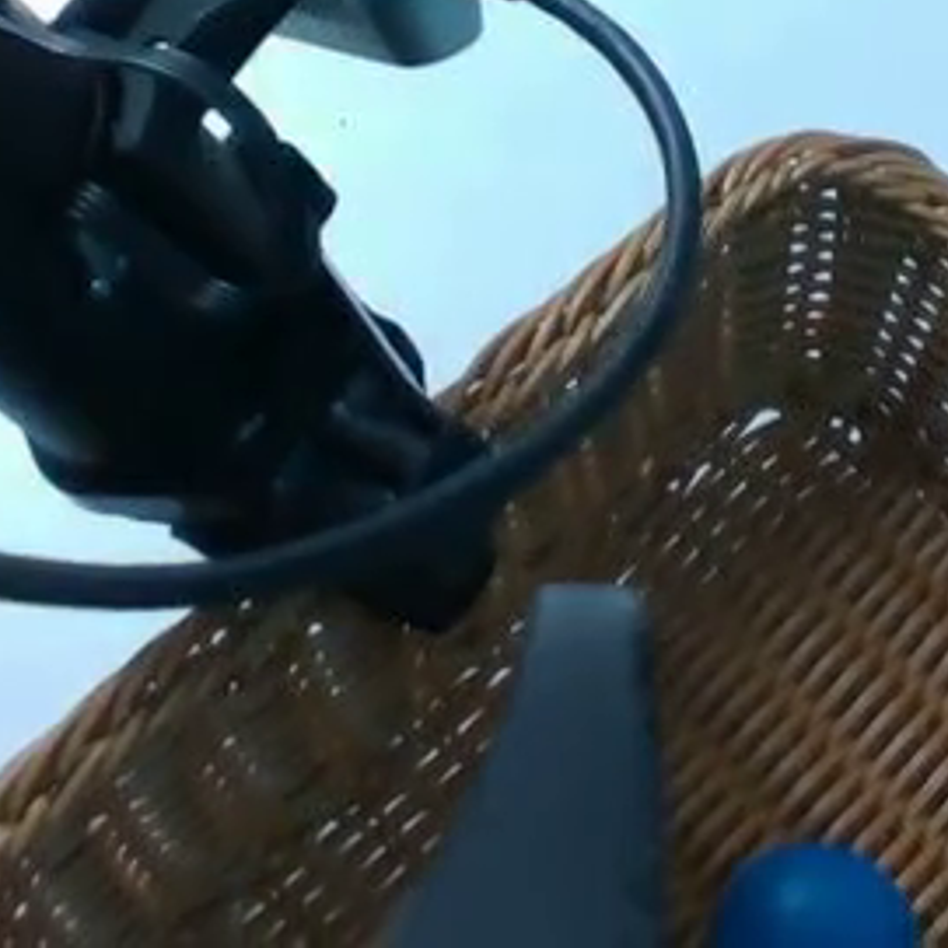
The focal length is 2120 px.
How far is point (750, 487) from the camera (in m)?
0.520
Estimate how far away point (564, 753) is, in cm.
9.6
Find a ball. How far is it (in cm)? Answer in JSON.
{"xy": [809, 897], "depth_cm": 42.3}
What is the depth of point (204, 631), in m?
0.441
